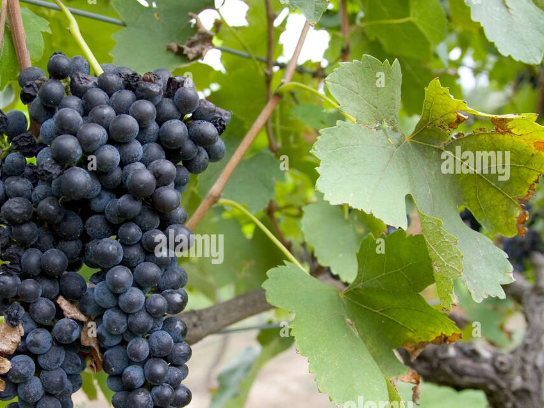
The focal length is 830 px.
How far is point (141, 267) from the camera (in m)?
0.427
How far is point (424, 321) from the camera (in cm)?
48.3
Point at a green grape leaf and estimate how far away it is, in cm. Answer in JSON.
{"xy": [436, 168], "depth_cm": 49.3}
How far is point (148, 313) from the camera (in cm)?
43.1
